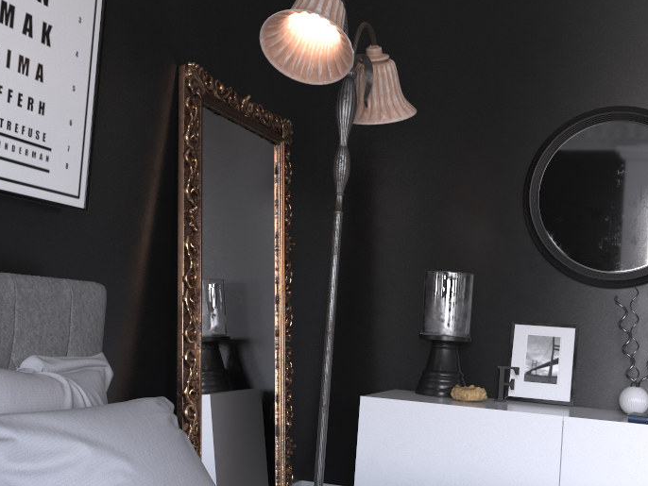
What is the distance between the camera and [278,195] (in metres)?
4.06

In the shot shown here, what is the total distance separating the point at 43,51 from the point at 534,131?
263cm

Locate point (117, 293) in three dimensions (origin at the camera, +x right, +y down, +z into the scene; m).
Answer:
(-0.73, 0.18, 3.00)

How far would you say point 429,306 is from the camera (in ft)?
13.7

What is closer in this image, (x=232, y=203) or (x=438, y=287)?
(x=232, y=203)

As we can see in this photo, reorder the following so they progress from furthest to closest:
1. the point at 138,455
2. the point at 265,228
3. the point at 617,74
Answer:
the point at 617,74 > the point at 265,228 > the point at 138,455

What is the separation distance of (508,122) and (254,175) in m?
1.44

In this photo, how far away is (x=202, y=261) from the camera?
11.0 ft

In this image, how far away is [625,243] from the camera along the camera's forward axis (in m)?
4.09

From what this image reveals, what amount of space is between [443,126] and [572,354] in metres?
1.40

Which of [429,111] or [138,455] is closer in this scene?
[138,455]

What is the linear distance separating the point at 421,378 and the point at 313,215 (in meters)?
1.10

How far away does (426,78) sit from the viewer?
4598mm

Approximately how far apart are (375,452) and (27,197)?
202 cm

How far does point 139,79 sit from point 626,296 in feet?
8.32

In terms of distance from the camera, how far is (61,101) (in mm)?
2632

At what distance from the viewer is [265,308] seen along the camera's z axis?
3881 mm

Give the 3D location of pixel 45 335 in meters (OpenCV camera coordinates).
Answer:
(-0.78, 0.26, 2.41)

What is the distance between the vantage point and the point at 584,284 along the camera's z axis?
417 centimetres

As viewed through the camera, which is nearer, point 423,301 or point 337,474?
point 423,301

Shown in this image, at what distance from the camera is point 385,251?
180 inches

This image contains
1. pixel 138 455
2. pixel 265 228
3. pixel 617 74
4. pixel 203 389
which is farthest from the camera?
pixel 617 74

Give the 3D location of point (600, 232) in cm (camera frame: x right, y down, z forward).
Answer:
(139, -5, 414)
